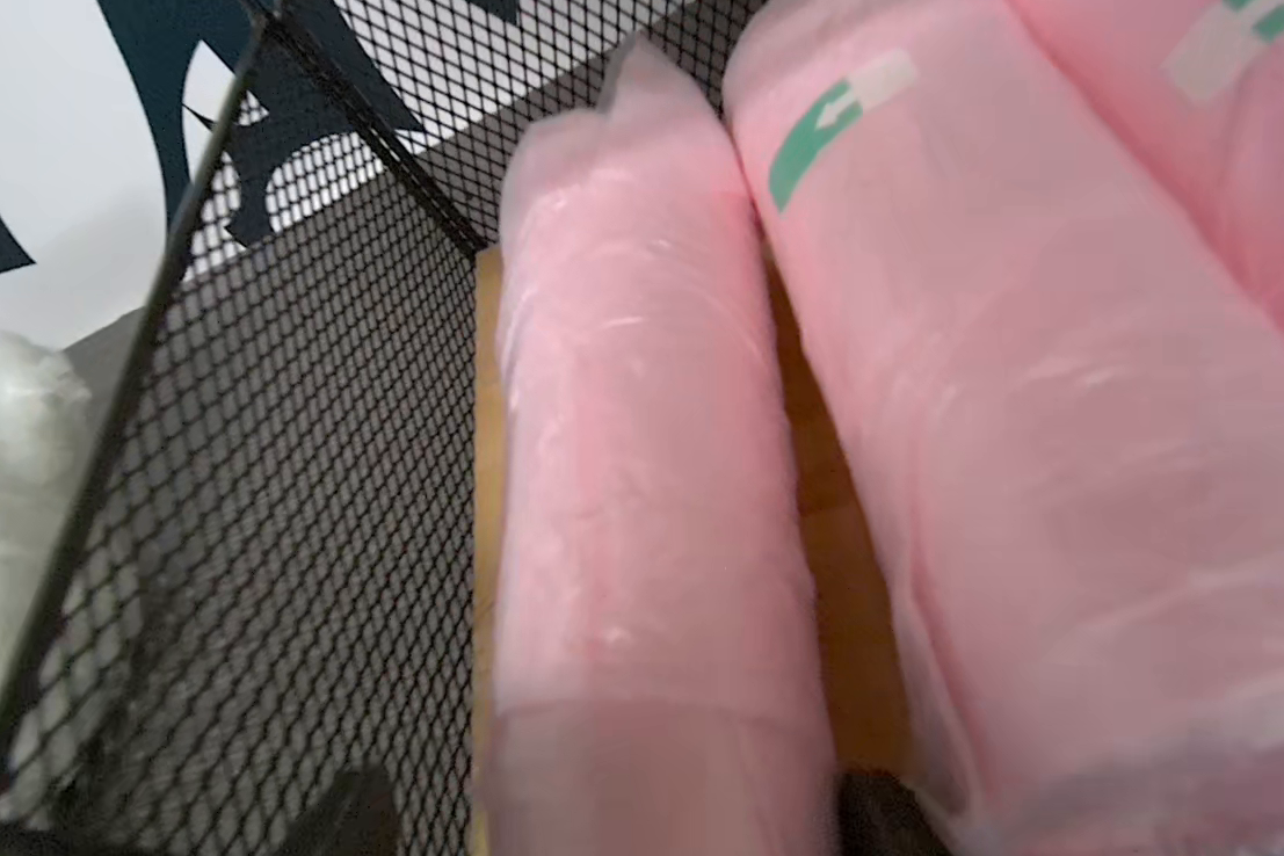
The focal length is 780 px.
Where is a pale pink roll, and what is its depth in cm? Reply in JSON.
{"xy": [1220, 662], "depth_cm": 6.3}
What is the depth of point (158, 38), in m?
0.32
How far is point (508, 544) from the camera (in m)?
0.10
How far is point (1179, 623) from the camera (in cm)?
6.5
